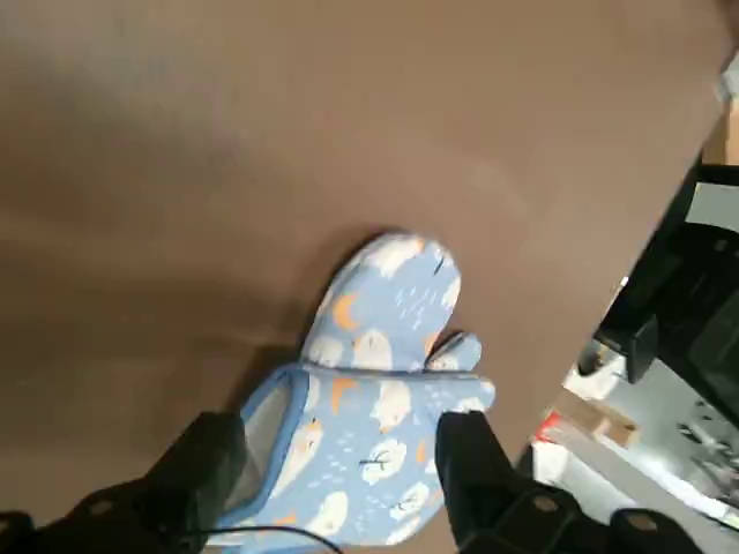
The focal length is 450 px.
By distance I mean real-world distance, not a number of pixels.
> So how far is the spot at (x=208, y=361) from the spot at (x=162, y=284)?
~5.6 cm.
> Who's farther from the camera here, the spot at (x=476, y=201) or the spot at (x=307, y=206)?
The spot at (x=476, y=201).
> depth from camera for the spot at (x=662, y=446)
~399.0 cm.
> Along the viewing direction, how far away is the spot at (x=116, y=473)?
~25.2 cm.
